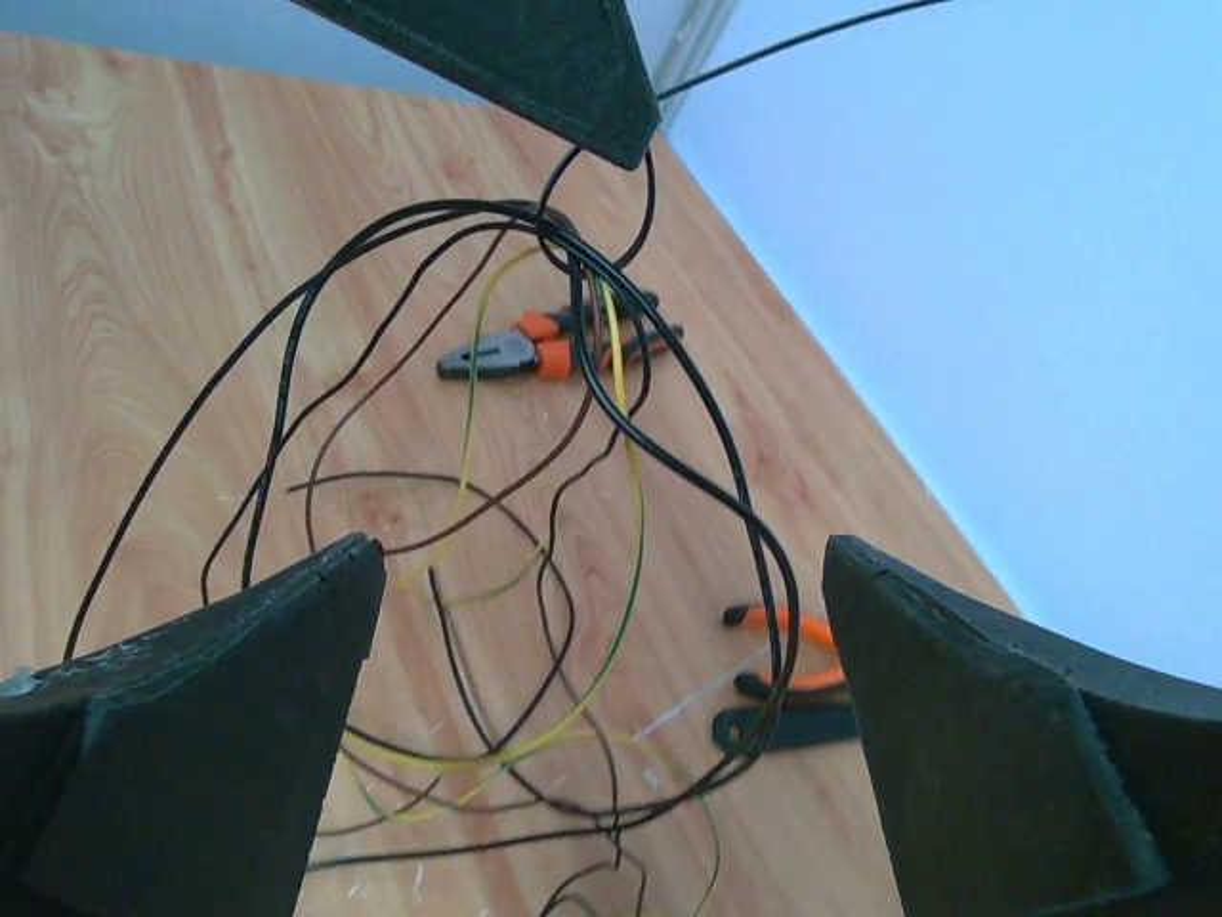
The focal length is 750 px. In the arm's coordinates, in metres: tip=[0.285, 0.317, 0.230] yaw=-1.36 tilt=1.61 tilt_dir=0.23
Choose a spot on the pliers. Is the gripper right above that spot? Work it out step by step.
Pliers: pixel (541, 348)
Where the gripper would land: (366, 833)
Error right in the image ≈ 0.044 m
Error up in the image ≈ 0.289 m
Image right, in the arm's axes = (cos(yaw), sin(yaw)) = (cos(-1.36), sin(-1.36)) = (0.209, -0.978)
Image up, in the arm's axes = (-sin(yaw), cos(yaw)) = (0.978, 0.209)
Move = error right · image right + error up · image up = 0.044 · (0.209, -0.978) + 0.289 · (0.978, 0.209) = (0.292, 0.017) m
New position = tip + move = (0.285, 0.317) + (0.292, 0.017) = (0.577, 0.334) m
Distance to move = √(0.292² + 0.017²) = 0.292 m
Lined up (within 0.02 m)? 0.292 ≥ 0.02, so no
